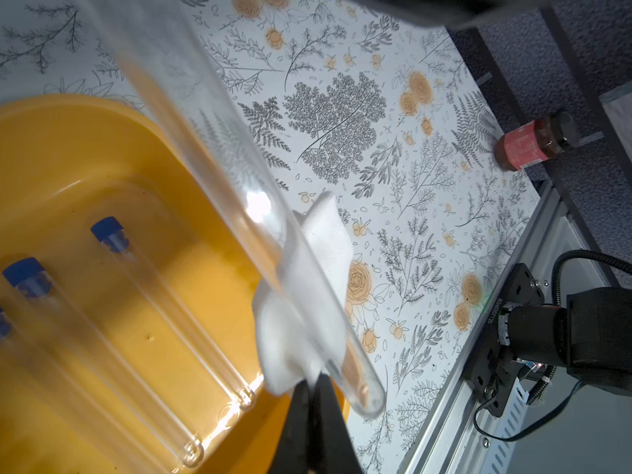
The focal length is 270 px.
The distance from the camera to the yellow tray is 156 mm.
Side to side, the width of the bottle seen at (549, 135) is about 55 mm.
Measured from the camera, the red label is 387 mm away.
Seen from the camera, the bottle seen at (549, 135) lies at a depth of 362 mm.
